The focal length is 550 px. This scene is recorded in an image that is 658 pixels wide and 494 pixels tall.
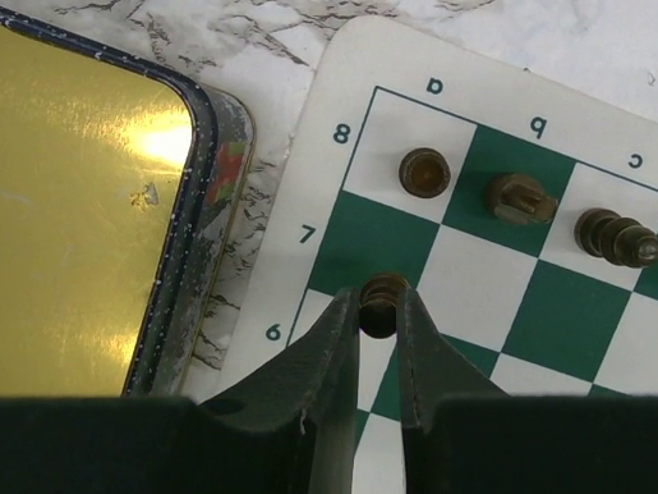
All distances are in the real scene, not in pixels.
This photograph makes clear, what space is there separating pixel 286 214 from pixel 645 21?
140 mm

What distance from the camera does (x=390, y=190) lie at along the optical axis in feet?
0.63

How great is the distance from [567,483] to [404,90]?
16.9cm

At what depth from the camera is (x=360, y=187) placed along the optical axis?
192 mm

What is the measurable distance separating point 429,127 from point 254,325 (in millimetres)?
93

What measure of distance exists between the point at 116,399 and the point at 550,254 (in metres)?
0.18

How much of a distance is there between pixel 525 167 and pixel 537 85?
0.092 feet

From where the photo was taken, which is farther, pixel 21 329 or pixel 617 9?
pixel 21 329

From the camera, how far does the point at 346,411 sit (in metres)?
0.10

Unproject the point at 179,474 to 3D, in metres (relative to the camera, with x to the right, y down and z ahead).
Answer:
(-0.009, 0.015, 0.037)

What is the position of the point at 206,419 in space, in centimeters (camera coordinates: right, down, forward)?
(-0.9, 1.2, 4.2)

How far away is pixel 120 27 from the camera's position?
19.3 cm

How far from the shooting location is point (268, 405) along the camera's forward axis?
0.248 ft

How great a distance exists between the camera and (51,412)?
3.7 centimetres

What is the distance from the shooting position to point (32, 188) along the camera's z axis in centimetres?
20.2

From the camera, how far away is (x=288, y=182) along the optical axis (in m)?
0.19

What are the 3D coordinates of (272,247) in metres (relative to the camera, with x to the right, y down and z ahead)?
(-0.019, 0.000, 0.199)

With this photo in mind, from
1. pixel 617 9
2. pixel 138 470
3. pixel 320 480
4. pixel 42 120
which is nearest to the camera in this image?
pixel 138 470

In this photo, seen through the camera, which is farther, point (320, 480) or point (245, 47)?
point (245, 47)

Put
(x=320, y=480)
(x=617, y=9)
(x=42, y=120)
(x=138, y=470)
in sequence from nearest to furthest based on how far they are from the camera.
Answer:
(x=138, y=470), (x=320, y=480), (x=617, y=9), (x=42, y=120)

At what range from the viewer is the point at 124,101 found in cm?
19.3

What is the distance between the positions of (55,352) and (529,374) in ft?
0.56

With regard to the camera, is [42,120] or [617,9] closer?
[617,9]
